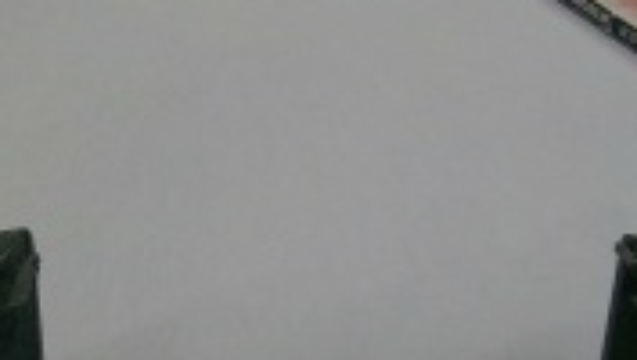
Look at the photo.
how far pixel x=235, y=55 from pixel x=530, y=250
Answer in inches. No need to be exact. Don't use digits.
Four inches

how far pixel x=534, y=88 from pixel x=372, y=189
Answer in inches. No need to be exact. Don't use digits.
Two inches

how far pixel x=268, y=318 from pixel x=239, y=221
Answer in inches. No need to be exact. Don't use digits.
One inch

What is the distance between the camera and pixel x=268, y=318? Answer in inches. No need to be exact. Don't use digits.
Six inches

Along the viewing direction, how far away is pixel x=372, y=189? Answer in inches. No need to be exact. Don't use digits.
Seven inches

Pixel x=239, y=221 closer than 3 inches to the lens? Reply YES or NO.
NO

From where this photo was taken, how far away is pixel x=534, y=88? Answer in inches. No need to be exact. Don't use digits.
Eight inches

